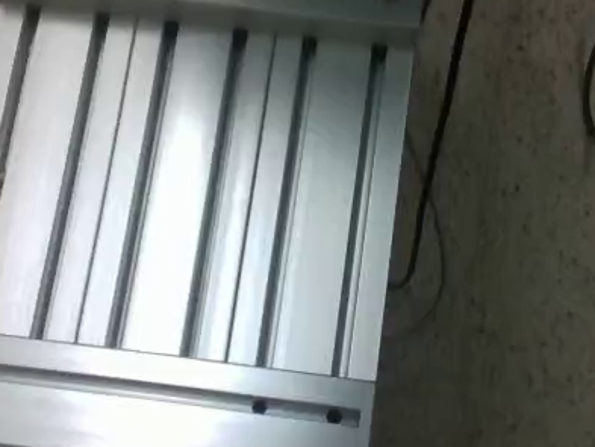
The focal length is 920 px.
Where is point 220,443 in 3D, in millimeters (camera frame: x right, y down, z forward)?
(-29, 84, 352)

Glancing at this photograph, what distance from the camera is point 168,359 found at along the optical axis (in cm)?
36.0

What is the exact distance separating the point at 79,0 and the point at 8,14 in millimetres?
35

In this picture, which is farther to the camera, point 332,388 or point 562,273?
point 562,273

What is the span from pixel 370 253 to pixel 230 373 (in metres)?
0.07

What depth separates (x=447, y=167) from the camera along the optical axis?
3.909ft

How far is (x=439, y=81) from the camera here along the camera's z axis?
1.21m

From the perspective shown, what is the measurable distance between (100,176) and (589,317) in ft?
2.86

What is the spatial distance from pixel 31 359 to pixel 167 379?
5.3cm

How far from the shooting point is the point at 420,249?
1161 millimetres

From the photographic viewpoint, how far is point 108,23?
0.41 m

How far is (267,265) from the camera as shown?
14.82 inches

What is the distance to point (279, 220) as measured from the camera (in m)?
0.38

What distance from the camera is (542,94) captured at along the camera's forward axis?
1.21m

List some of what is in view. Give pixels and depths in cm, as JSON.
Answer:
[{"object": "platform", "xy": [124, 252], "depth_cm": 37.9}]

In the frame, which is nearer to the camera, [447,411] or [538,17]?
[447,411]

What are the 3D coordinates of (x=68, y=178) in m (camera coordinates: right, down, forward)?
(-0.095, -0.019, 0.389)
